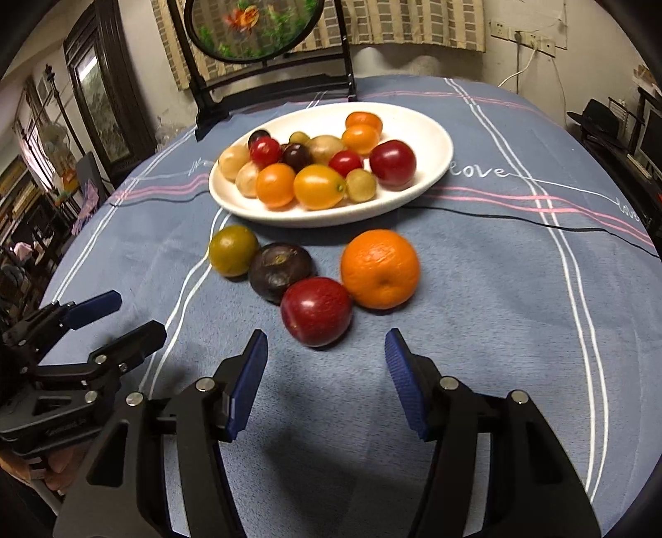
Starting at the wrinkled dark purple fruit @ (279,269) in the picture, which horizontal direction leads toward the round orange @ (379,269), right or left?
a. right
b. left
a. right
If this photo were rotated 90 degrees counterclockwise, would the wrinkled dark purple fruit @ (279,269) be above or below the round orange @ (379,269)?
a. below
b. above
a. below
